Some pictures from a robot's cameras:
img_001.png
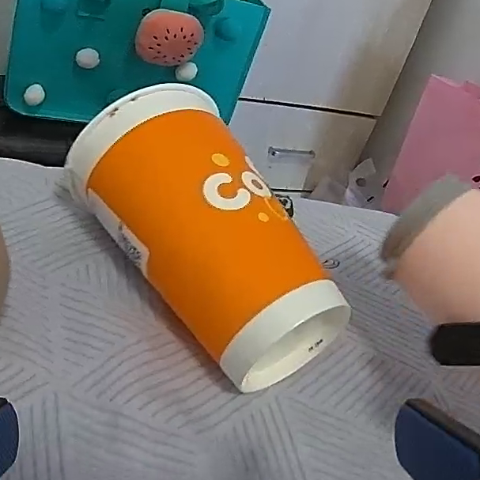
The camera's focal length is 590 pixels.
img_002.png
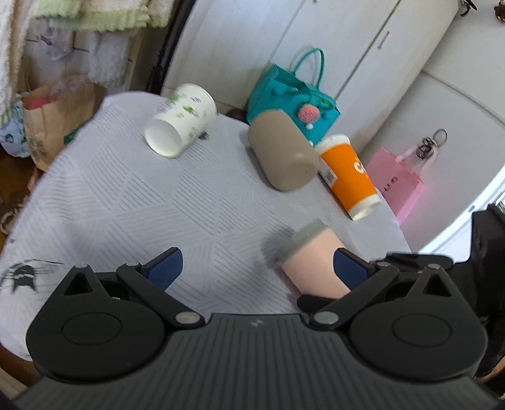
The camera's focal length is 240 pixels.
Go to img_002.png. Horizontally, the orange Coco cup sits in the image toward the right.
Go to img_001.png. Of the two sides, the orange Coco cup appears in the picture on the left.
